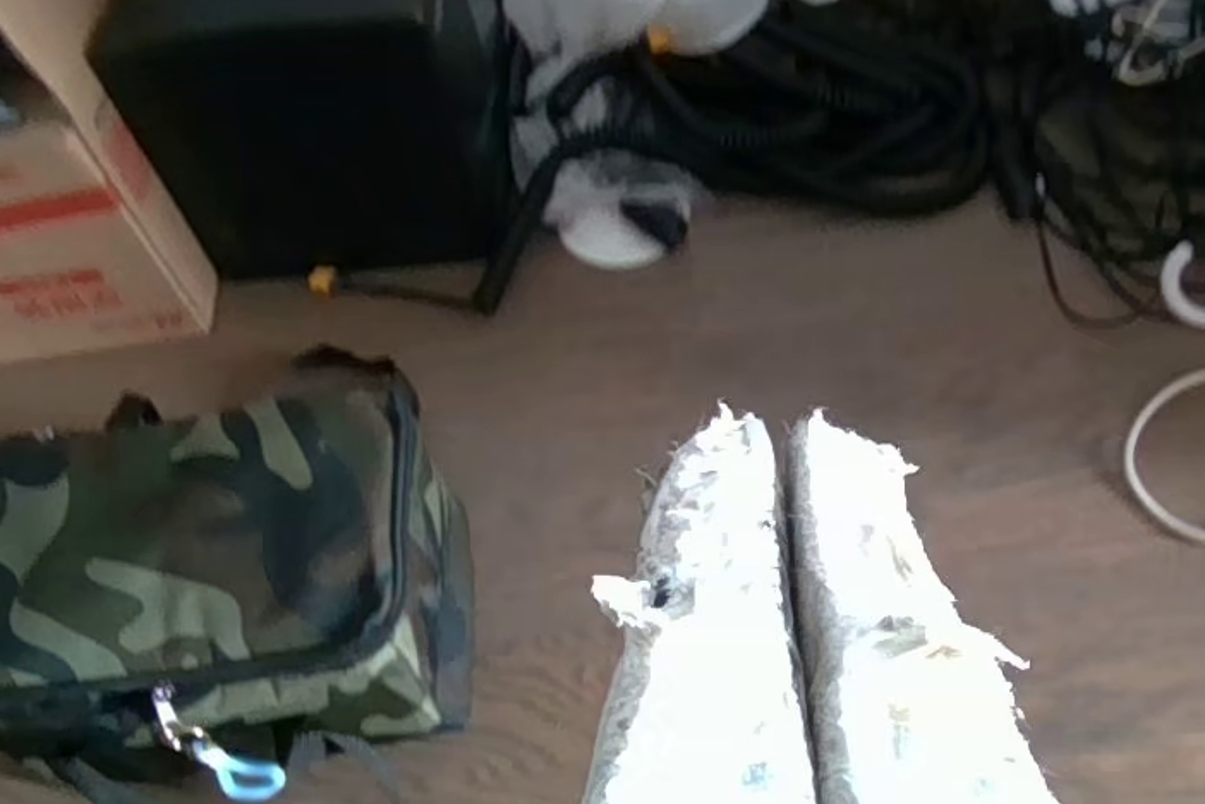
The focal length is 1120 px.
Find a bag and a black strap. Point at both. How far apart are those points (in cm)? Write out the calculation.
Bag: at (186, 602), depth ≈ 66.0 cm
Black strap: at (117, 799), depth ≈ 67.6 cm
Offset across the image ≈ 13.1 cm
Depth offset = 67.6 - 66.0 = 1.6 cm
Distance = √(offset across the image² + depth offset²) = √(13.1² + 1.6²) = 13.2 cm
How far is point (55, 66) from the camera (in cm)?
80.1
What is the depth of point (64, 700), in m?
0.651
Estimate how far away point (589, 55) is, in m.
1.049
